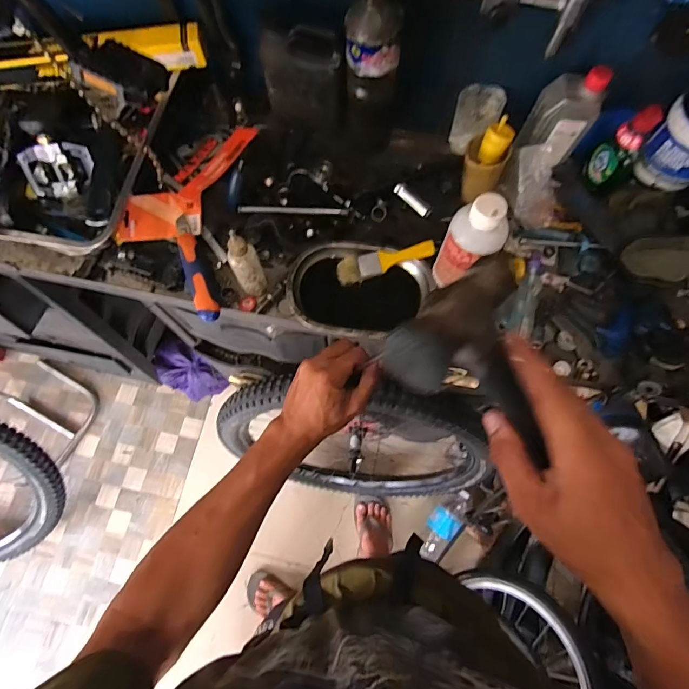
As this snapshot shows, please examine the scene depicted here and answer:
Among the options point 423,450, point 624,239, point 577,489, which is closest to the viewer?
point 577,489

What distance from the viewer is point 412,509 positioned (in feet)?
4.318

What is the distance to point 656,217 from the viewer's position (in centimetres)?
62.1

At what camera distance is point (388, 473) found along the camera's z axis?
4.505 ft

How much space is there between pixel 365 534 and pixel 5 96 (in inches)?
52.22

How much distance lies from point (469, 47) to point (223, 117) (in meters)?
0.442

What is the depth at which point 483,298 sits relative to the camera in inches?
10.77

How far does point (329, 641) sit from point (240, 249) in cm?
45.9

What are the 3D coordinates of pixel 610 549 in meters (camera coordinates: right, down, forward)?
(0.161, 0.124, 0.256)

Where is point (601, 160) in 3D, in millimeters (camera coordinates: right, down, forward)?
(413, -296, 680)

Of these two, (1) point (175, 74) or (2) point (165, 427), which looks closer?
(1) point (175, 74)

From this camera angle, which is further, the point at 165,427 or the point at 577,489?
the point at 165,427

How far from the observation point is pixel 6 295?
0.869 metres

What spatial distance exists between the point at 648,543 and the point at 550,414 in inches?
3.89

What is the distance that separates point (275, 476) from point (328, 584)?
0.196 meters

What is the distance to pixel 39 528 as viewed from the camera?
1.253m

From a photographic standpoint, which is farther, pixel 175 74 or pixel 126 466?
pixel 126 466

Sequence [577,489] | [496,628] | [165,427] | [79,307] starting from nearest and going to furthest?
[577,489] → [496,628] → [79,307] → [165,427]

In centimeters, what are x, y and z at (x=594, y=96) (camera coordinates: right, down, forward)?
(35.1, -34.8, 59.4)

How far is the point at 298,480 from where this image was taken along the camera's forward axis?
1337 mm

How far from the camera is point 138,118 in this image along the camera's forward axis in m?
0.707

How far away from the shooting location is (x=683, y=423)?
3.467 ft

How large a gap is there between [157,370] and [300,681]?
49.20 inches
